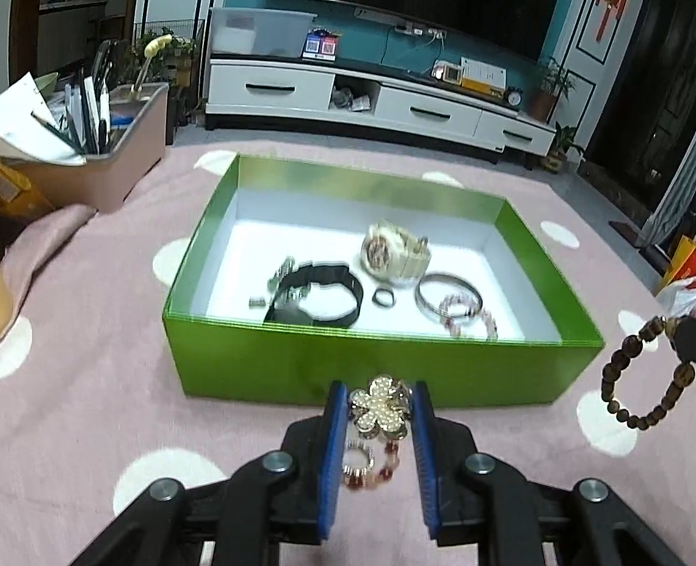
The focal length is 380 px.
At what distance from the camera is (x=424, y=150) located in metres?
1.951

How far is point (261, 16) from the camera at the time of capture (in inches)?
53.46

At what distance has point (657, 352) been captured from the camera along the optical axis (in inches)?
13.21

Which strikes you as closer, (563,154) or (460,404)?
(460,404)

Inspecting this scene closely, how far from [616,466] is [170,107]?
5.890 ft

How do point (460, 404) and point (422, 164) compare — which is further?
point (422, 164)

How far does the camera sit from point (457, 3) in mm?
1604

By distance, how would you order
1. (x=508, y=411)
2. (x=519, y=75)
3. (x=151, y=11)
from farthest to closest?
1. (x=519, y=75)
2. (x=151, y=11)
3. (x=508, y=411)

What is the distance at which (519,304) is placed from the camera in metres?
0.324

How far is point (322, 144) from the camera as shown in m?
1.731

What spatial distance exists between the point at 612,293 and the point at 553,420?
0.272 meters

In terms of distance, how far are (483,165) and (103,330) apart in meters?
2.153

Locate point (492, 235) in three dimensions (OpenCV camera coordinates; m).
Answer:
(0.156, -0.053, 0.385)

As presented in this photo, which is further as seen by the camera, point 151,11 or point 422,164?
point 151,11

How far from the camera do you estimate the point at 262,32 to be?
4.673 ft

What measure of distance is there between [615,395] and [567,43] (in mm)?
2595

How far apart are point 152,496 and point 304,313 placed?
0.204 metres

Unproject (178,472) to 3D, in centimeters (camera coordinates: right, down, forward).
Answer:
(-9.7, 10.4, 17.6)

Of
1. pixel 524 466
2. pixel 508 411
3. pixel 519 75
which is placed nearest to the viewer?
pixel 524 466

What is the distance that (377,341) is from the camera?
0.186 m

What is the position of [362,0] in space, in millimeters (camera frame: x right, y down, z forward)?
(46, -1477, 1559)

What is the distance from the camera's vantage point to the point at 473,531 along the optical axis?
62mm

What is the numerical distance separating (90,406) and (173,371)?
65 millimetres
